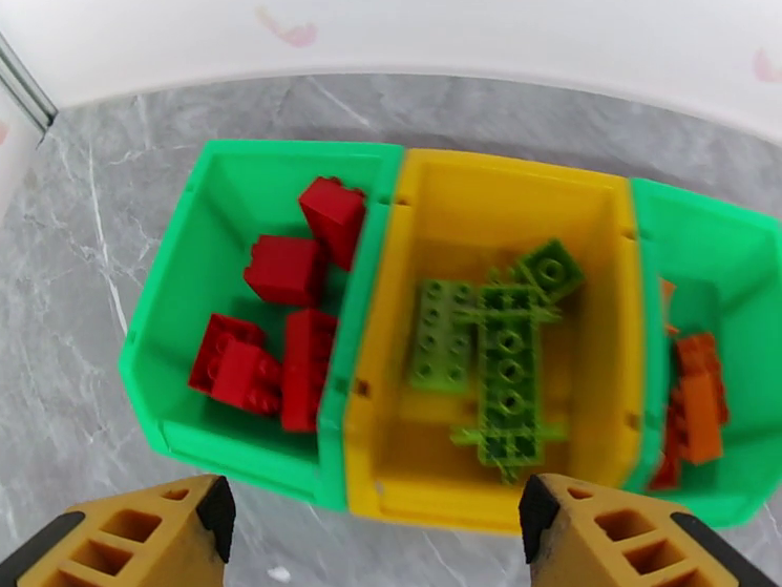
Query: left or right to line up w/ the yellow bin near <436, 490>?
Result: right
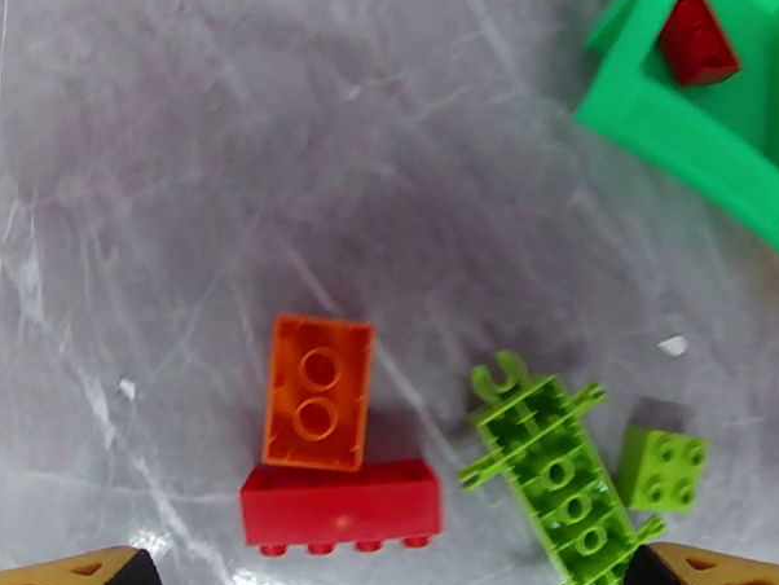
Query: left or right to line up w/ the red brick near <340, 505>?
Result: left
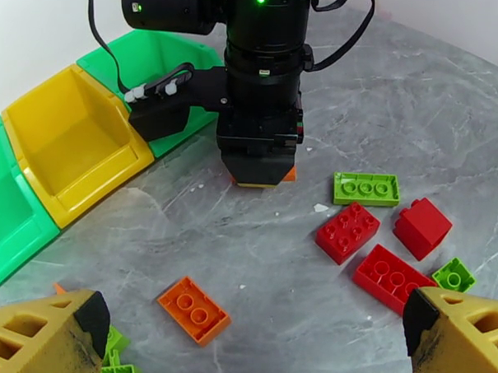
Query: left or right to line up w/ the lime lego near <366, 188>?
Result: right
